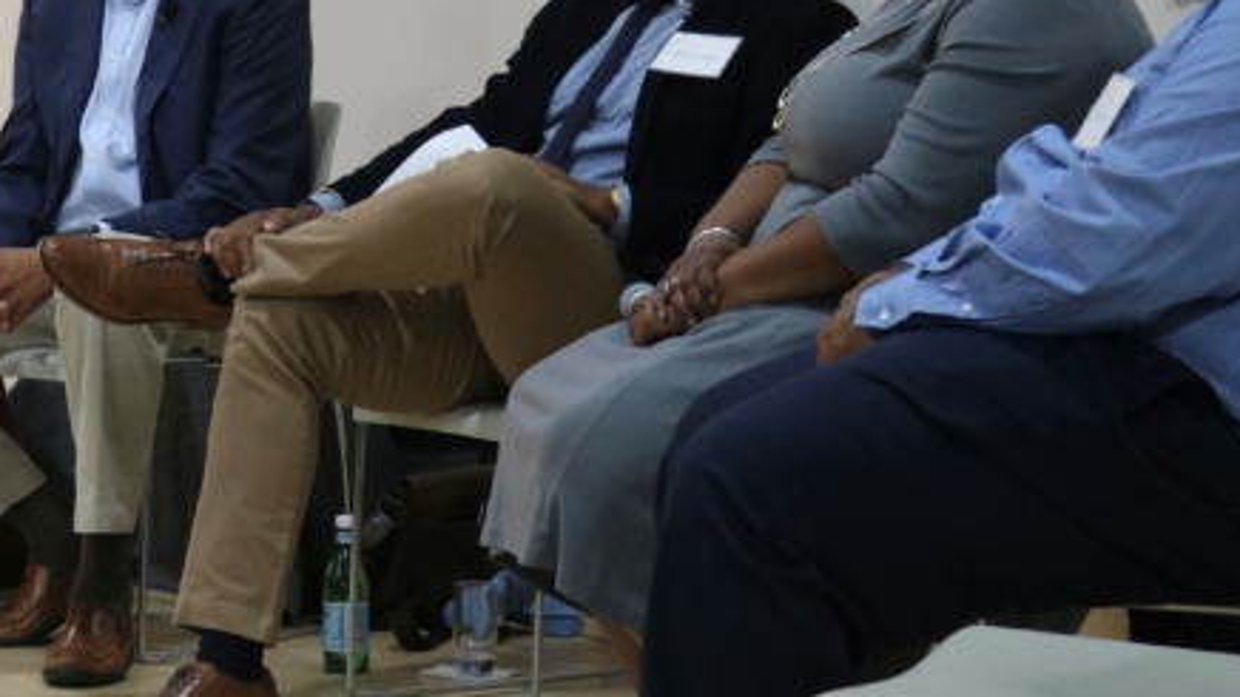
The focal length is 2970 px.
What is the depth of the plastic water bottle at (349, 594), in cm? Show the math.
Opposite edges: (346, 513), (346, 673)
True size: about 26.0 cm
Size in pixels = 673 - 513 = 160 px
Distance = focal length * true size / size in pixels = 2970 * 26.0 / 160 = 482.6 cm
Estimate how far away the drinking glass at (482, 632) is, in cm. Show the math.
Opposite edges: (482, 582), (477, 677)
True size: about 16.2 cm
Size in pixels = sqrt((482 - 477)^2 + (677 - 582)^2) = 95 px
Distance = focal length * true size / size in pixels = 2970 * 16.2 / 95 = 506.5 cm
